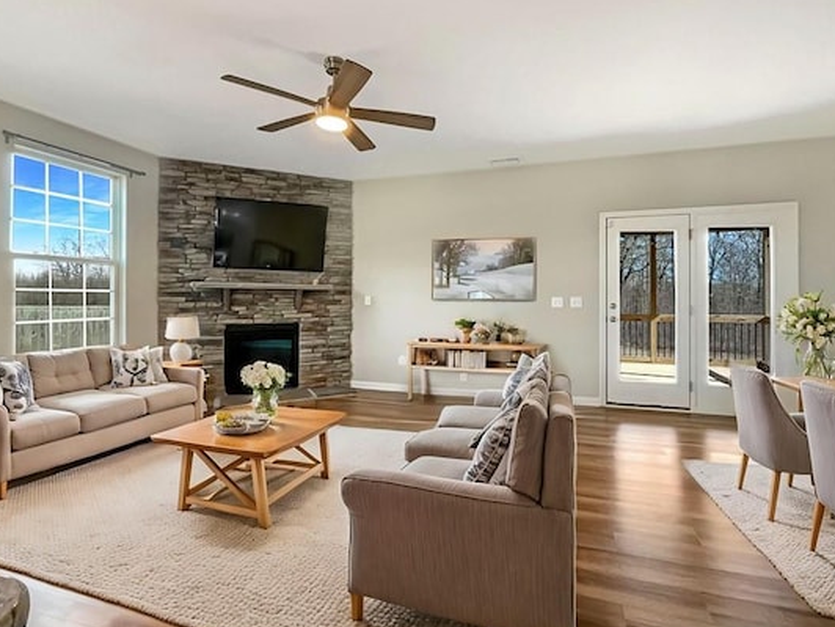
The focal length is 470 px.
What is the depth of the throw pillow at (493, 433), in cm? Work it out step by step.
Opposite edges: (518, 387), (473, 482)
Actual size ≈ 41.6 cm
Apparent size = √((518 − 473)² + (482 − 387)²) = 105 px
Depth = focal length × actual size ÷ apparent size = 470 × 41.6 ÷ 105 = 186.2 cm
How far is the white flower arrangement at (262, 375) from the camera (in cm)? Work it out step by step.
Opposite edges: (239, 376), (289, 374)
Actual size ≈ 33.8 cm
Apparent size = √((289 − 239)² + (376 − 374)²) = 50 px
Depth = focal length × actual size ÷ apparent size = 470 × 33.8 ÷ 50 = 317.7 cm
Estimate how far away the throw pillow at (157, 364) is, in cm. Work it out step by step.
Opposite edges: (155, 346), (160, 383)
Actual size ≈ 35.8 cm
Apparent size = √((160 − 155)² + (383 − 346)²) = 37 px
Depth = focal length × actual size ÷ apparent size = 470 × 35.8 ÷ 37 = 454.8 cm
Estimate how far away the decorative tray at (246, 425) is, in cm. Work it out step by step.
Opposite edges: (214, 426), (271, 420)
Actual size ≈ 35.8 cm
Apparent size = √((271 − 214)² + (426 − 420)²) = 57 px
Depth = focal length × actual size ÷ apparent size = 470 × 35.8 ÷ 57 = 295.2 cm
